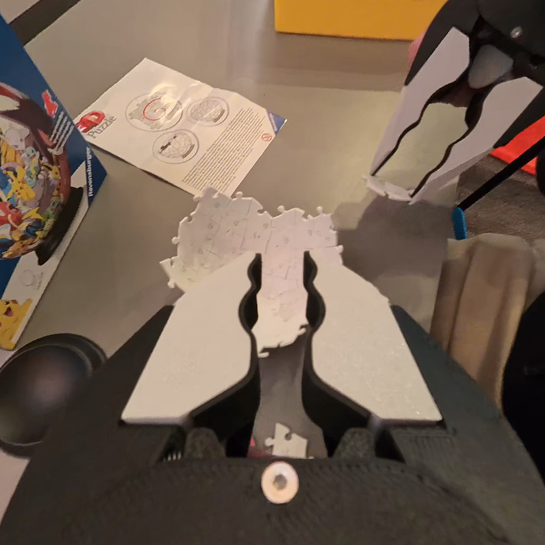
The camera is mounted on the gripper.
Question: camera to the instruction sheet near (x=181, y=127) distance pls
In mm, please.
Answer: Maybe 355 mm.

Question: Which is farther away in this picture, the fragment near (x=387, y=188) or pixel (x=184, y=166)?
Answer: I'd go with pixel (x=184, y=166).

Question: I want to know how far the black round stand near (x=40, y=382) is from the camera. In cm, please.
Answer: The depth is 23.1 cm.

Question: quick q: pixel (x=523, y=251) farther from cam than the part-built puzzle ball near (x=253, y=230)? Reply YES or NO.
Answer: YES

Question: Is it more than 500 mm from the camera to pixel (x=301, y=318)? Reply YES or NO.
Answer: NO

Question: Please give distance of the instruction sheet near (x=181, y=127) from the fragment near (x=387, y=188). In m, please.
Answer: My estimate is 0.251 m.

